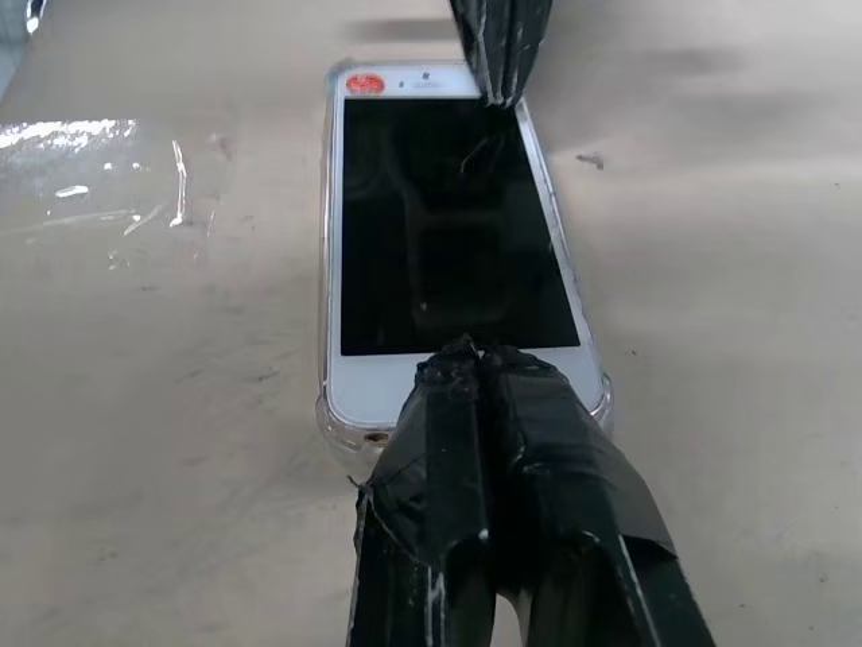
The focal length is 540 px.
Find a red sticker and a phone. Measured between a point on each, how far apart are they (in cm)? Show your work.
Red sticker: pixel (360, 84), depth ~ 15.2 cm
Phone: pixel (414, 147), depth ~ 14.0 cm
Offset across the image ~ 2.7 cm
Depth offset = 15.2 - 14.0 = 1.2 cm
Total distance = sqrt(offset across the image**2 + depth offset**2) = sqrt(2.7**2 + 1.2**2) = 3.0 cm
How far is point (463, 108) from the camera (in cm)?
14.7
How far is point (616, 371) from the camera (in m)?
0.115
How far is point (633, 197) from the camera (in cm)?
14.1
